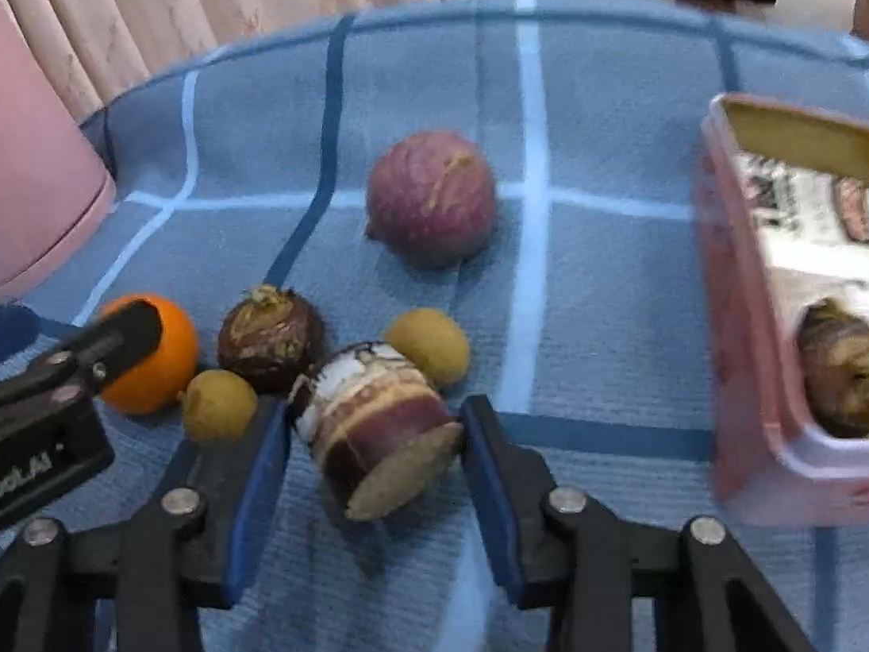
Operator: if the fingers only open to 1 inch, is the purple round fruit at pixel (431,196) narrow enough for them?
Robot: no
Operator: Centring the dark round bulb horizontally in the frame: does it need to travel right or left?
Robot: right
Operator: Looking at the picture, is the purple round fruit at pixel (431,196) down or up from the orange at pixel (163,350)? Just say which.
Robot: up
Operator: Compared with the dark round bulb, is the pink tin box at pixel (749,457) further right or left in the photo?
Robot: right
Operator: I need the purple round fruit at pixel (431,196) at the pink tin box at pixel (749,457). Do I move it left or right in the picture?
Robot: right
